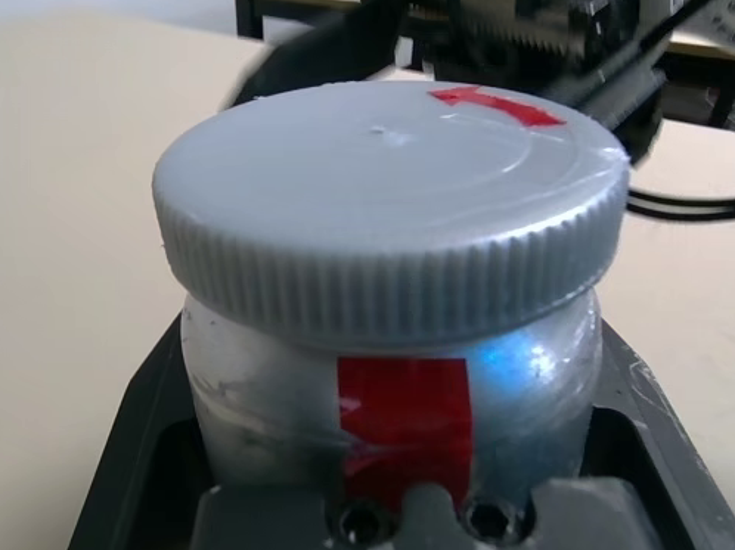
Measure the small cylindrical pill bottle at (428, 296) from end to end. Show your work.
Real span ~ 5.7 cm
Edge pixels: (167, 255), (598, 323)
Span in the image = sqrt((598 - 167)**2 + (323 - 255)**2) = 436 px
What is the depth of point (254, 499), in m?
0.063
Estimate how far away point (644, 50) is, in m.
0.177
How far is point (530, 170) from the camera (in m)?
0.068
